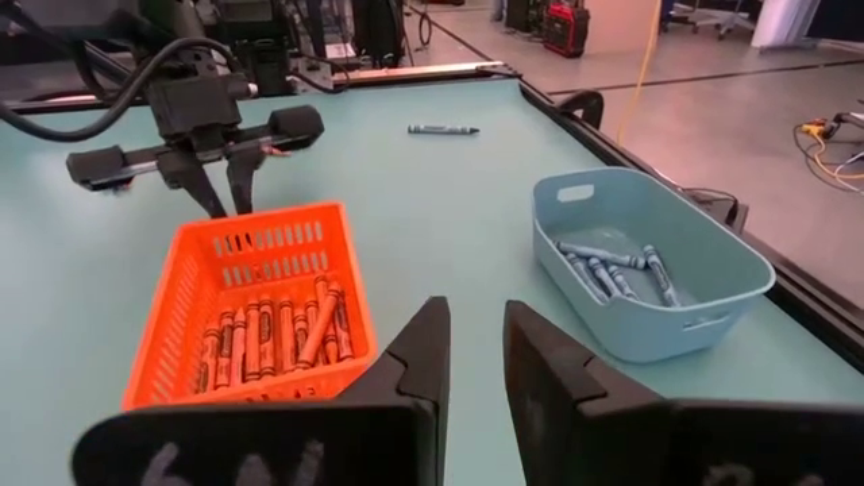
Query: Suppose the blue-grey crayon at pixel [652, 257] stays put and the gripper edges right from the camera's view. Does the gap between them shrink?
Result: Yes
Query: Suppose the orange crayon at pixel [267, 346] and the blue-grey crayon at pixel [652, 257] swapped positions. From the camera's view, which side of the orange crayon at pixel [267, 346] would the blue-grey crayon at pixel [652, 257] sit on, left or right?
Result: Left
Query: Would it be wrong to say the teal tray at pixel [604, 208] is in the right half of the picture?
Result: No
